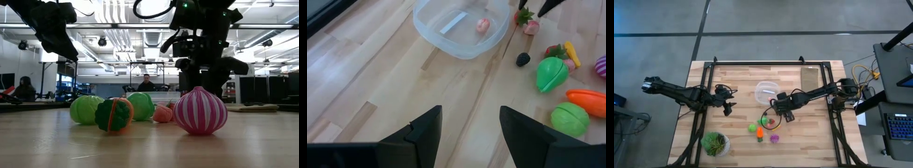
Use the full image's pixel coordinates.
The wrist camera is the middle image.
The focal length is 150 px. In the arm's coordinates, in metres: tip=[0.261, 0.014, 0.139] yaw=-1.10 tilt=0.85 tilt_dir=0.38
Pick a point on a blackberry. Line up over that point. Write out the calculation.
Blackberry: at (522, 59)
Spot straight below the gripper: (455, 140)
Gap right in the image ~ 0.123 m
Gap up in the image ~ 0.144 m
Image right, in the arm's axes = (cos(yaw), sin(yaw)) = (cos(-1.10), sin(-1.10)) = (0.454, -0.891)
Image up, in the arm's axes = (-sin(yaw), cos(yaw)) = (0.891, 0.454)
Move = gap right * image right + gap up * image up = 0.123 * (0.454, -0.891) + 0.144 * (0.891, 0.454) = (0.184, -0.044) m
Goal = tip + move = (0.261, 0.014) + (0.184, -0.044) = (0.445, -0.030) m
Distance to move = sqrt(0.184**2 + (-0.044)**2) = 0.189 m
Lined up before moving (within 0.02 m)? 0.189 >= 0.02, so no
